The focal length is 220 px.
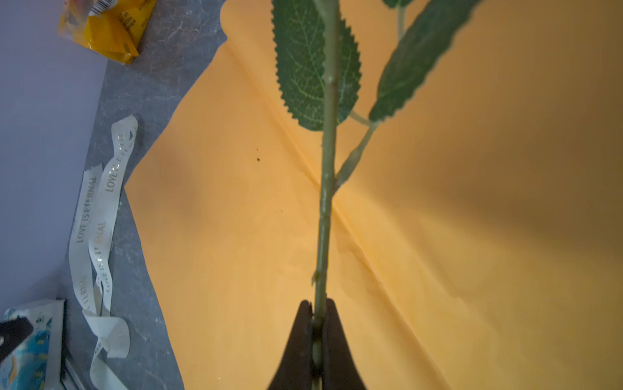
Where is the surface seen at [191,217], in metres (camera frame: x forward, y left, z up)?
(0.287, 0.162, -0.036)

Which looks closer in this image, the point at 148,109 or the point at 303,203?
the point at 303,203

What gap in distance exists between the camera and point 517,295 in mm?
144

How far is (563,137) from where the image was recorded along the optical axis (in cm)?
14.0

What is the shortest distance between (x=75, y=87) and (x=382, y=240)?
584mm

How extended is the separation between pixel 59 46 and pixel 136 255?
1.227 feet

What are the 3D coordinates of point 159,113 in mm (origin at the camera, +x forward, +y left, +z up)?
(336, 238, 106)

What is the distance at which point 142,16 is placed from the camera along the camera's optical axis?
14.04 inches

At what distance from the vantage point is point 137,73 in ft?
1.225

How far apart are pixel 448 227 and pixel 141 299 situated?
41.2 centimetres

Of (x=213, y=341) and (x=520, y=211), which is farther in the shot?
(x=213, y=341)

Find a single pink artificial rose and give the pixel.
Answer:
[328,188]

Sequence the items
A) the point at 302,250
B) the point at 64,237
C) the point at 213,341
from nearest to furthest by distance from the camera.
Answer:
the point at 302,250
the point at 213,341
the point at 64,237

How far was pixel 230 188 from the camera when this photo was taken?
0.260 metres

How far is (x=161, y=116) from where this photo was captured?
334 millimetres

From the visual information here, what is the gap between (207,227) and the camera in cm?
27.3

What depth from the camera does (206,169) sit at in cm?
28.1

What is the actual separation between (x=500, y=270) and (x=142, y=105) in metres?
0.494

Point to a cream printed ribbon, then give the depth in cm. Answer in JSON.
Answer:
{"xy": [101, 216], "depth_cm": 36.5}
